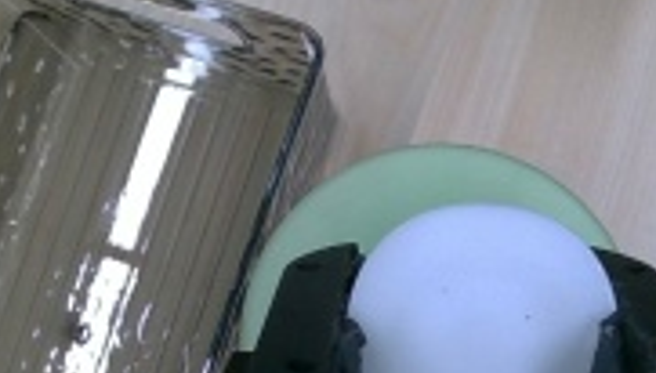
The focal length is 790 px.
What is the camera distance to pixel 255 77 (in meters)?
0.354

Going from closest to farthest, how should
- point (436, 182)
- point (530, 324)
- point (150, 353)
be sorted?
point (530, 324) < point (436, 182) < point (150, 353)

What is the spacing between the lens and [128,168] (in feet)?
1.168

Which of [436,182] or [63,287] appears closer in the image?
[436,182]

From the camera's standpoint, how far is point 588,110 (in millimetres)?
341

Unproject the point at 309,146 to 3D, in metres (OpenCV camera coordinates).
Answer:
(-0.006, -0.015, 0.315)

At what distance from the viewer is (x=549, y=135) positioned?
1.117ft

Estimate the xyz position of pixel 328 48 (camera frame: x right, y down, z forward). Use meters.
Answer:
(0.001, -0.060, 0.358)

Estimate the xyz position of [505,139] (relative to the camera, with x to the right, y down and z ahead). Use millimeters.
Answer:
(78, -20, 342)

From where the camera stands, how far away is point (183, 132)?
35.7 cm

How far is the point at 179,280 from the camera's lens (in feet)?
1.128

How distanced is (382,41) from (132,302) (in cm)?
15.8

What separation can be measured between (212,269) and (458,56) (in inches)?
5.62

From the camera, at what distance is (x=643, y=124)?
1.107 feet

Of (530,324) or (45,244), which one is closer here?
(530,324)

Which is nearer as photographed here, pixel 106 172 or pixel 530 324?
pixel 530 324

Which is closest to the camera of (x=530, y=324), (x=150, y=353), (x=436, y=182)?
(x=530, y=324)

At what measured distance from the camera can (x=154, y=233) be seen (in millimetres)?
349

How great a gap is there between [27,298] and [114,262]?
0.041m

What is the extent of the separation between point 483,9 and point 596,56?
54mm

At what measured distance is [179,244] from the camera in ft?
1.139

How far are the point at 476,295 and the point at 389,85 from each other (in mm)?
265

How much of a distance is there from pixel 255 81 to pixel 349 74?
4.1 cm
